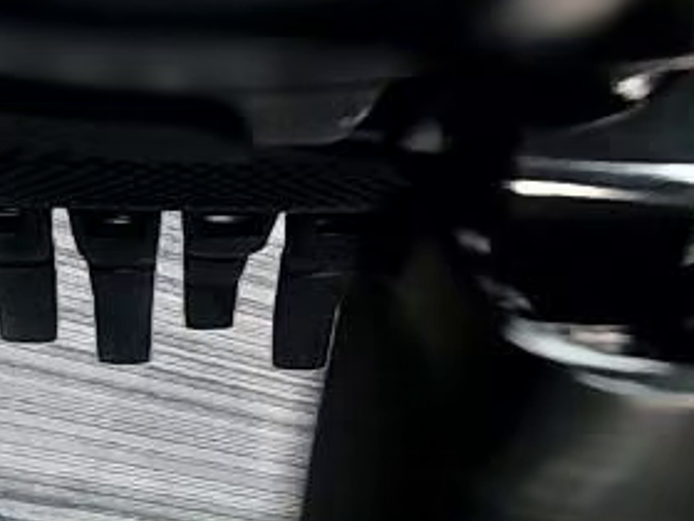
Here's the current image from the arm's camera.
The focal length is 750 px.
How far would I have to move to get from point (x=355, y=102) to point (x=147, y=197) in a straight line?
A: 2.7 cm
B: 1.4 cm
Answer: A
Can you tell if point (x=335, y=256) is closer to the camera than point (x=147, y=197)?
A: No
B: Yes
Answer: A
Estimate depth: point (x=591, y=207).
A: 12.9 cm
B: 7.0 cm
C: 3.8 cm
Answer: B
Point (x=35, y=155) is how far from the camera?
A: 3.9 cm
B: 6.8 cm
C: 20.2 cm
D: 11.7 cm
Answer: B
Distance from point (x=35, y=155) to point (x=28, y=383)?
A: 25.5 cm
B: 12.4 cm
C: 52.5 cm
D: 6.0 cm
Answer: C
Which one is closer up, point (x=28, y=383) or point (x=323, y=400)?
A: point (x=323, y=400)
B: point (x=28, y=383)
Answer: A
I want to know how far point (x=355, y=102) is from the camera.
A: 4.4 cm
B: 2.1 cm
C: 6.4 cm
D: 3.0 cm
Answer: C
